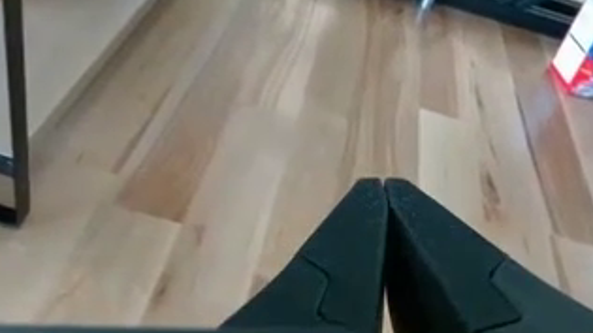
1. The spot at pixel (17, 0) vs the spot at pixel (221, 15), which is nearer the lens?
The spot at pixel (17, 0)
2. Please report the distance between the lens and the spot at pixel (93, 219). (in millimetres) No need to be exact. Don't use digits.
Three hundred twenty-four millimetres
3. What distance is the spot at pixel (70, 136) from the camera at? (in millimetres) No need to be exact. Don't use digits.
Three hundred sixty-four millimetres
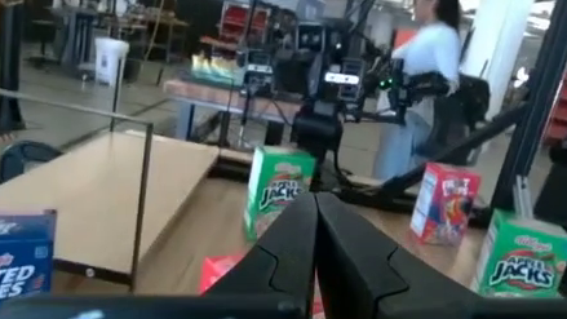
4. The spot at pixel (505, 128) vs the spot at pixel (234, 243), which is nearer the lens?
The spot at pixel (234, 243)
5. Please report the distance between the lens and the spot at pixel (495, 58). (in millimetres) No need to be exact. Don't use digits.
Four thousand one hundred ninety-four millimetres
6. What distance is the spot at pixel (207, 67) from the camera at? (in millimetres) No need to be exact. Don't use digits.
One thousand nine hundred ninety-six millimetres
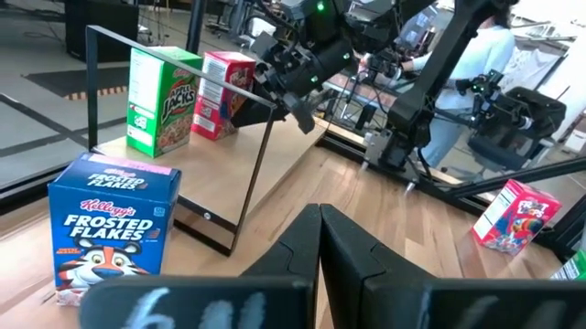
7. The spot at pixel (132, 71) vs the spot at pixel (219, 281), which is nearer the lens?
The spot at pixel (219, 281)
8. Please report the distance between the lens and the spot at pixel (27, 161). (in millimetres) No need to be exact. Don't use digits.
One thousand five hundred twenty-three millimetres
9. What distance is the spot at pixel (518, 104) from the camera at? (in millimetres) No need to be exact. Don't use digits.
One thousand three hundred forty-five millimetres
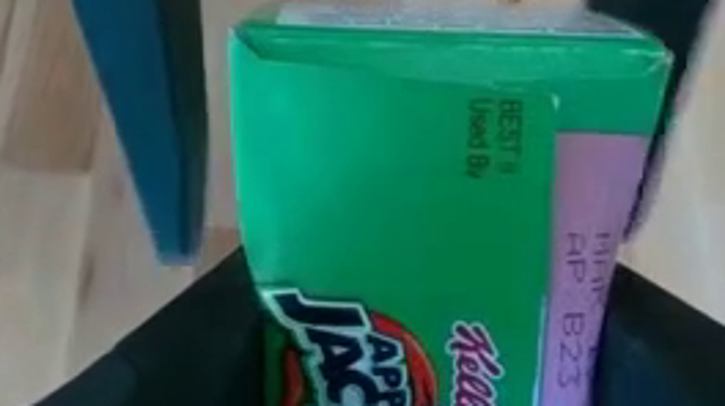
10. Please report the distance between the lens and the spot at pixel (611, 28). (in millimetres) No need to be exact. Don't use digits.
Eighty-four millimetres
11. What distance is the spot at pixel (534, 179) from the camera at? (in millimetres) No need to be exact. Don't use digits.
Eighty-two millimetres
